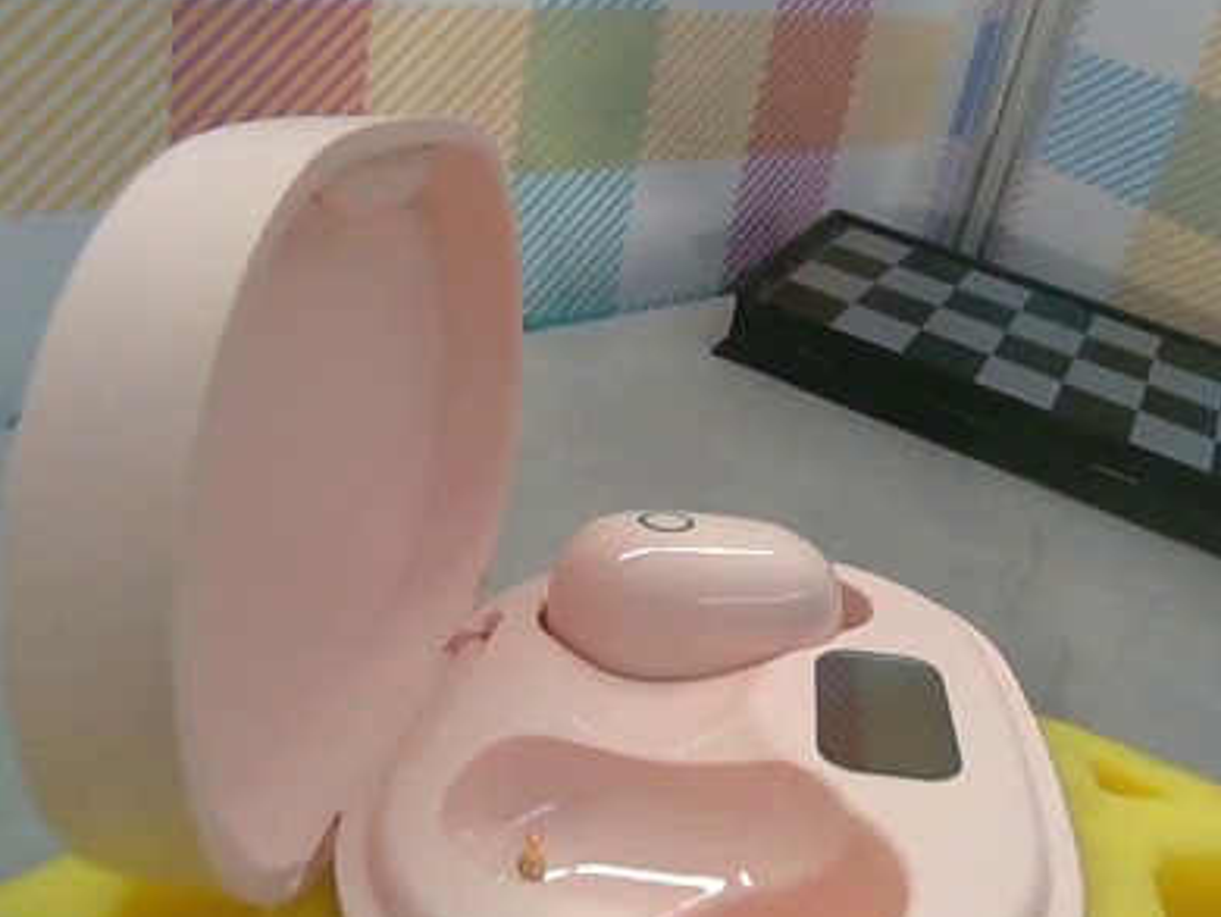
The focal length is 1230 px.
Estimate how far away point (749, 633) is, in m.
0.08
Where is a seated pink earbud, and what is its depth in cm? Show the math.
Position in the image: (690, 602)
Endpoints: (546, 596), (840, 596)
Span in pixels = 840 - 546 = 294 px
Actual span ~ 2.1 cm
Distance from the camera = focal length * actual span / span in pixels = 1230 * 2.1 / 294 = 8.8 cm
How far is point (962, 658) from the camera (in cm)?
8.3
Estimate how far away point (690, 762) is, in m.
0.07
